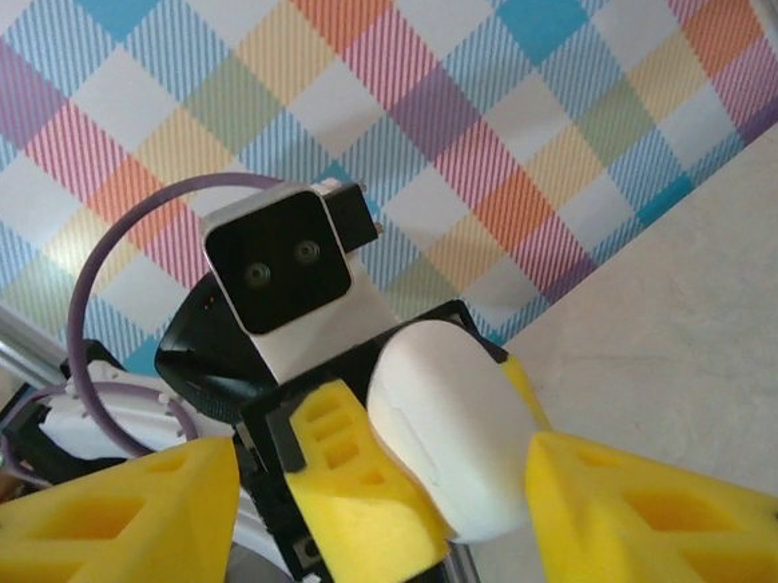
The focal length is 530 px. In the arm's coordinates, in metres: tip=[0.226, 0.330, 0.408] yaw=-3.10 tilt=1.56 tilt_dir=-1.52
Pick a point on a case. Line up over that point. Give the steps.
Case: pixel (465, 429)
Where the gripper would land: (448, 520)
Gap right in the picture ≈ 0.013 m
Gap up in the picture ≈ 0.006 m
Picture right, in the arm's axes = (cos(yaw), sin(yaw)) = (cos(-3.10), sin(-3.10)) = (-0.999, -0.042)
Picture up, in the arm's axes = (-sin(yaw), cos(yaw)) = (0.042, -0.999)
Move = gap right × picture right + gap up × picture up = 0.013 × (-0.999, -0.042) + 0.006 × (0.042, -0.999) = (-0.013, -0.007) m
Target = tip + move = (0.226, 0.330) + (-0.013, -0.007) = (0.213, 0.323) m
Distance to move = √((-0.013)² + (-0.007)²) = 0.015 m
Lined up to begin with (within 0.02 m)? 0.015 < 0.02, so yes
